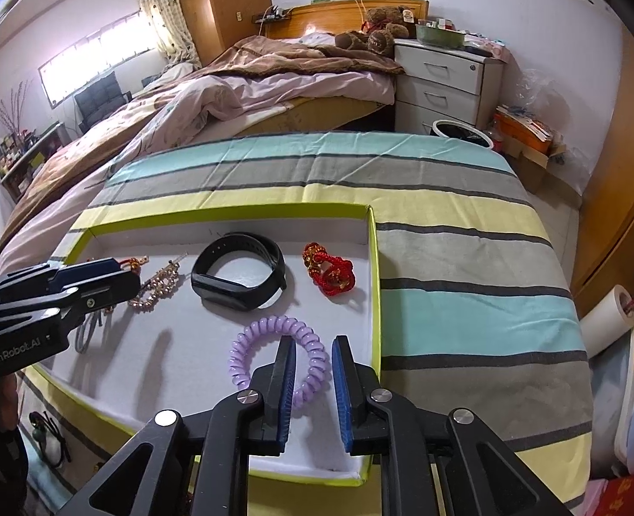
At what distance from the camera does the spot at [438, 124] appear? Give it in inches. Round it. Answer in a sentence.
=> I'd estimate 34 inches.
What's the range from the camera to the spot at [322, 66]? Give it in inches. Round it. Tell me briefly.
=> About 34 inches from the camera.
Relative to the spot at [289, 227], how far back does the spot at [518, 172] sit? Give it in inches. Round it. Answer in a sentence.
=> I'd say 31 inches.
